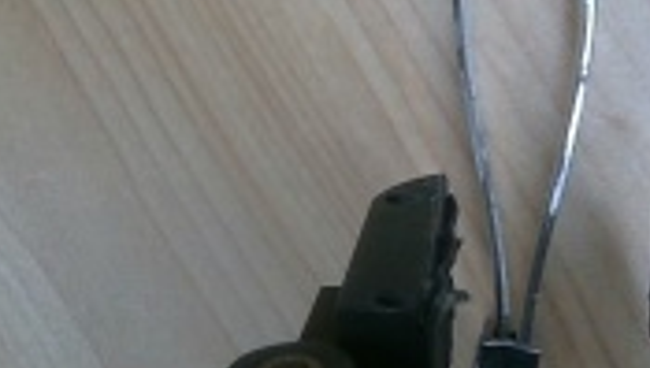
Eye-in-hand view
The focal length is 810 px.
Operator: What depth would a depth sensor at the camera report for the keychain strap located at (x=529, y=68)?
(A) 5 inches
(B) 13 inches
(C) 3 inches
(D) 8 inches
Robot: (A)
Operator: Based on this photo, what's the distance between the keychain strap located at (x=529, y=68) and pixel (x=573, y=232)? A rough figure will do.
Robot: 1 inch.
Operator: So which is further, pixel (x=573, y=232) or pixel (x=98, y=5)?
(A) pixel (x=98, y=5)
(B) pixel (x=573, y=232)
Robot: (A)
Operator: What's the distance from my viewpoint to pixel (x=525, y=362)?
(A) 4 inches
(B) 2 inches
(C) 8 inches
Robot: (A)
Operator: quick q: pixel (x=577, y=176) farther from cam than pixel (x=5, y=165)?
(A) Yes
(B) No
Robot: (B)
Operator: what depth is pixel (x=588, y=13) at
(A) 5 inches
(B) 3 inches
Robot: (A)
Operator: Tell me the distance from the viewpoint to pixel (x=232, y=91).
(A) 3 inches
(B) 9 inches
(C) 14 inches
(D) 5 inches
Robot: (D)
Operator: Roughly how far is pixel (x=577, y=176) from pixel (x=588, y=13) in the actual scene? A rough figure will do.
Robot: 1 inch.
